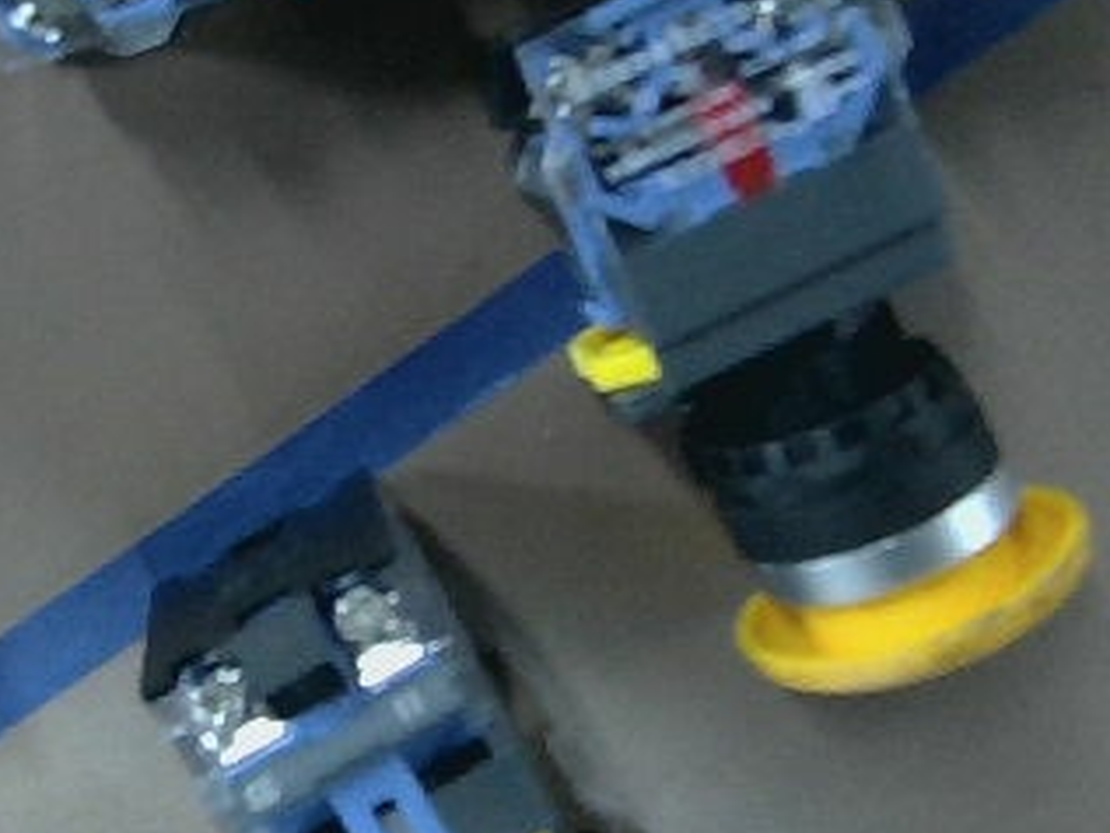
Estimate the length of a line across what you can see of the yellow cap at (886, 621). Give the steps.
Actual size ≈ 3.6 cm
Opposite edges: (761, 671), (1091, 542)
Size in the image = √((1091 − 761)² + (671 − 542)²) = 354 px
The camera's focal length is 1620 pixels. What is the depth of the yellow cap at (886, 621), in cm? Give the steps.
Distance from the camera = focal length × actual size / size in the image = 1620 × 3.6 / 354 = 16.5 cm
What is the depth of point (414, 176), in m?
0.184
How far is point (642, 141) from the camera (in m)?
0.156
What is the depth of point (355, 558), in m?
0.164
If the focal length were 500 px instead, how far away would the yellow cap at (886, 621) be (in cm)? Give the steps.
Distance from the camera = focal length × actual size / size in the image = 500 × 3.6 / 354 = 5.1 cm
